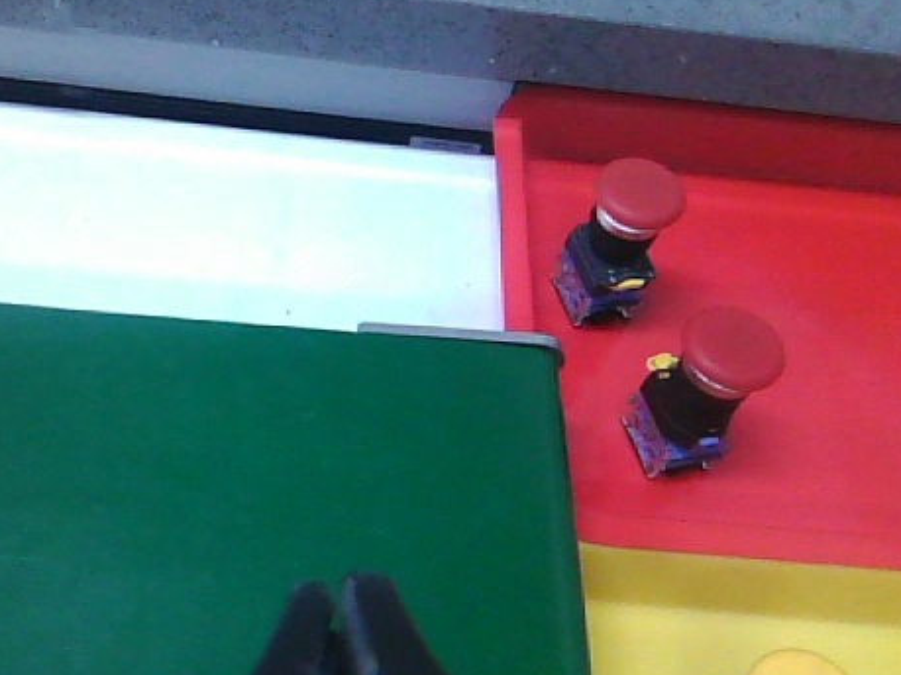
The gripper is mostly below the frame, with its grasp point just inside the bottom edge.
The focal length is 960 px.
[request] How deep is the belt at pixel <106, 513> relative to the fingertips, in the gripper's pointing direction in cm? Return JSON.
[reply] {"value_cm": 18.1}
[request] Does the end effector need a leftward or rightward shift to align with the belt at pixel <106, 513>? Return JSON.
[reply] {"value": "left"}
